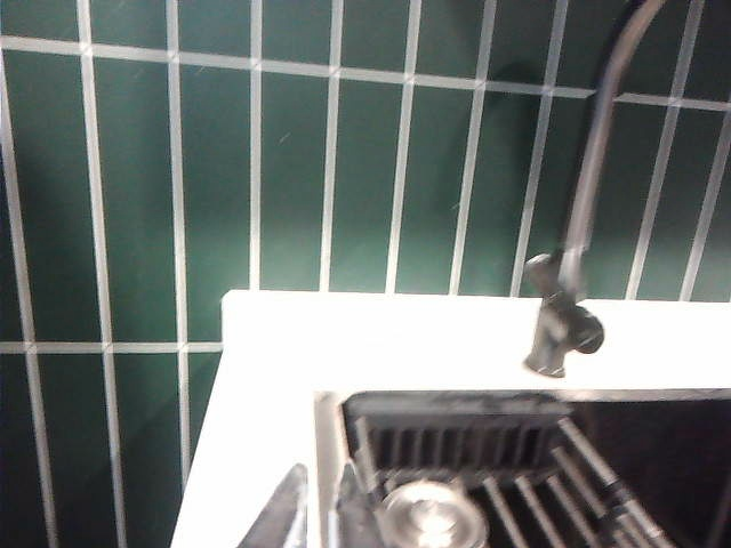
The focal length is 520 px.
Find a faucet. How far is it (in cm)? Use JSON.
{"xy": [567, 328], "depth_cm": 49.0}
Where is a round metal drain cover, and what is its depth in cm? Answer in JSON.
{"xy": [427, 514], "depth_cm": 42.1}
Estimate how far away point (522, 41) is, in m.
0.545
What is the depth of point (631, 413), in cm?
52.7
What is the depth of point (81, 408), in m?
0.579
